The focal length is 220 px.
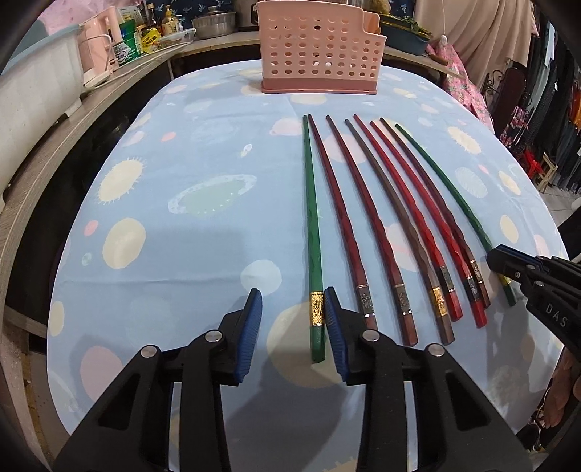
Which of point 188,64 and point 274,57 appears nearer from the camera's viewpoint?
point 274,57

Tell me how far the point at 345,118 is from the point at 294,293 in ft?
0.697

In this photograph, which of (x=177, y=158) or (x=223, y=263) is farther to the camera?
(x=177, y=158)

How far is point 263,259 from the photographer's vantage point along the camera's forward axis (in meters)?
0.141

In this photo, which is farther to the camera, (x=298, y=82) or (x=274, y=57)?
(x=298, y=82)

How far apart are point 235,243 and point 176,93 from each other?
35.4 centimetres

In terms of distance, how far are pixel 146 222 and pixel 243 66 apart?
41.7 centimetres

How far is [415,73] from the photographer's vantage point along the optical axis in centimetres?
64.4

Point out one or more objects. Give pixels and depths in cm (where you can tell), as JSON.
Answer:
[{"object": "spotted blue tablecloth", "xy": [203, 174], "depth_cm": 18.2}, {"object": "wooden counter", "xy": [55, 145]}, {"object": "pink perforated utensil holder", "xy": [320, 51], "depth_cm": 22.6}]

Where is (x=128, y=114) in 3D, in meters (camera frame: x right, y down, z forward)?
(-0.441, -0.329, 0.419)

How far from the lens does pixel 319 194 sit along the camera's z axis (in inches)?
6.67

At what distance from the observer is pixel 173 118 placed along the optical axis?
0.248m

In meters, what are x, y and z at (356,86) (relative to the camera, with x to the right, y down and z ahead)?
(0.102, -0.231, 0.282)

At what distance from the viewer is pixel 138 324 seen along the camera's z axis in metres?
0.113

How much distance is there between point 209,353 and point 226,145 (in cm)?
19.4

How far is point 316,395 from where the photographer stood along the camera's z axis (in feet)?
0.319

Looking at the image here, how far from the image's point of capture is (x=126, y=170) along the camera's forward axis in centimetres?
19.3

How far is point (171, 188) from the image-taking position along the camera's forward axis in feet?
0.571
